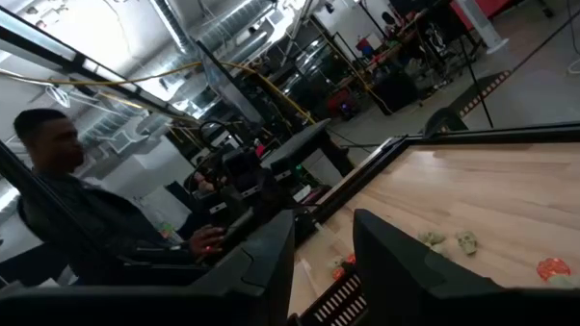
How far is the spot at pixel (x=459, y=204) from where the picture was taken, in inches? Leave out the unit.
18
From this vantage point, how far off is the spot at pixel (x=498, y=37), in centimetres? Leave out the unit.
330
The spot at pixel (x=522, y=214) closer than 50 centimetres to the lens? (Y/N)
Y.
